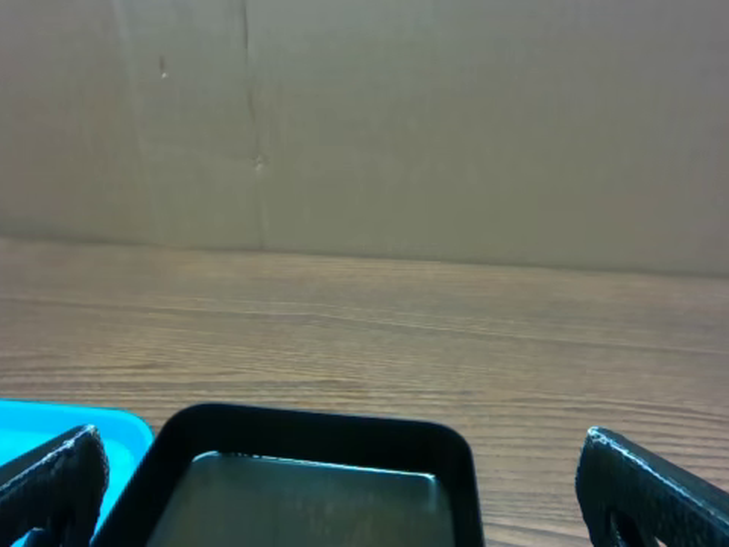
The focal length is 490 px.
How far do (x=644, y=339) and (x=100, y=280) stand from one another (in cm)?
58.1

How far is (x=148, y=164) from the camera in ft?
1.965

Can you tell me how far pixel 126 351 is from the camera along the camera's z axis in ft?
1.426

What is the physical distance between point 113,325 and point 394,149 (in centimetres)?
35.5

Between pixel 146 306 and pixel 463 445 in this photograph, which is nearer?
pixel 463 445

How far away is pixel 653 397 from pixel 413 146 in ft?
1.119

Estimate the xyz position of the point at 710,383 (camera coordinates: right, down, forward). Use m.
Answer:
(0.286, 0.091, 0.421)

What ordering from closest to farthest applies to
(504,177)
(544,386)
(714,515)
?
(714,515), (544,386), (504,177)

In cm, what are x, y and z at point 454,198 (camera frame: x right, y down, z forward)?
(10.6, -8.9, 59.1)

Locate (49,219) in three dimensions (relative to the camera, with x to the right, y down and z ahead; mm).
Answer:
(-432, -74, 649)

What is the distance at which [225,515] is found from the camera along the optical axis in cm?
28.3

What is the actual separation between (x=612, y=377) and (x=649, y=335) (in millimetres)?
95

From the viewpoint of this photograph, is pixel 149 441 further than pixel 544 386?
No

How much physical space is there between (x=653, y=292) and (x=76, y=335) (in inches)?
24.08

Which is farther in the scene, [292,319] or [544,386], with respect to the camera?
[292,319]

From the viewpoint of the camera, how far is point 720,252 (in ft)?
1.972

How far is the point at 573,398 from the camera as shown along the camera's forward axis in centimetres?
39.8

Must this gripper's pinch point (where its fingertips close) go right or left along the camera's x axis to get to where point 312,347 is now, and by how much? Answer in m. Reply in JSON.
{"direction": "left", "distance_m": 0.043}

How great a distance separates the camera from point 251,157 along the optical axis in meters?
0.585

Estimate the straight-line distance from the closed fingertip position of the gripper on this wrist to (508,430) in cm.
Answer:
30.0

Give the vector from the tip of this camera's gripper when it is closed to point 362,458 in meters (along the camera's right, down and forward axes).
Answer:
(0.003, 0.084, 0.223)

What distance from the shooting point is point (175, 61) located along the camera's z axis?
53.9 cm

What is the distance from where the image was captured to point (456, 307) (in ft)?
1.724

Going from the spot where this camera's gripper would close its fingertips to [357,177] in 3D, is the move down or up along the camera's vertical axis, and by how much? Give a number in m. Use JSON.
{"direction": "up", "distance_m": 0.149}

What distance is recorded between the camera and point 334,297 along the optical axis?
539mm

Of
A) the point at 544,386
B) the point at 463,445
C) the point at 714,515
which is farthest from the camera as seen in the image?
the point at 544,386

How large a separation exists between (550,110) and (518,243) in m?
0.159
